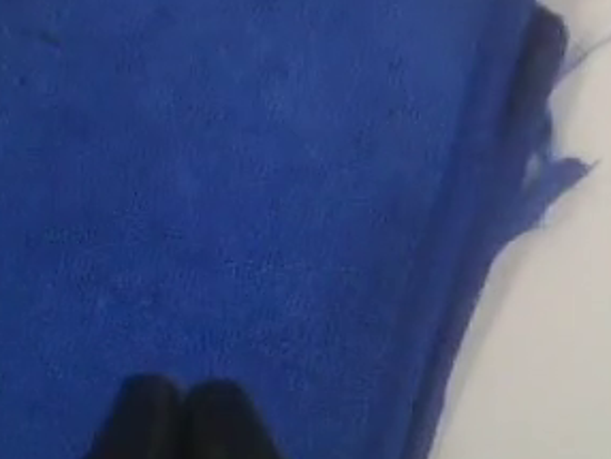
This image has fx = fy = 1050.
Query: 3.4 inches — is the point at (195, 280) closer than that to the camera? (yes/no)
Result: No
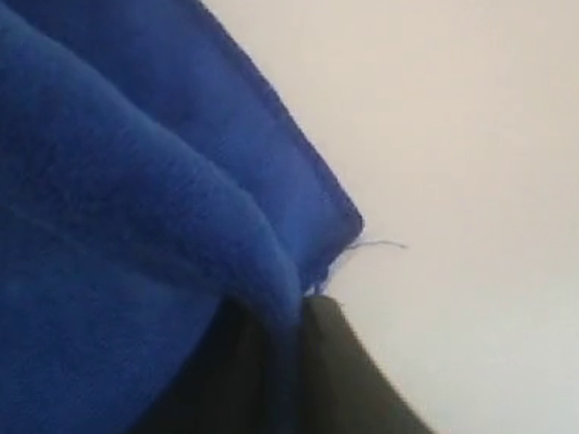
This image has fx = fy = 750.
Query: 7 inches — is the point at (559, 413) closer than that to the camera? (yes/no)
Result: No
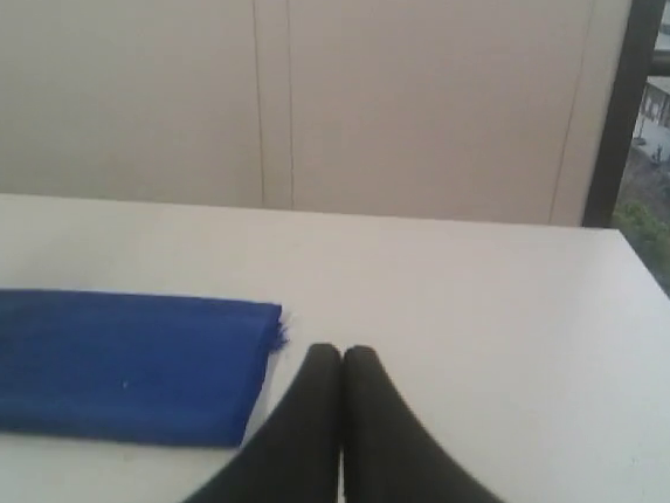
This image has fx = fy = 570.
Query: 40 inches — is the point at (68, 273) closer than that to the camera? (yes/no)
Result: Yes
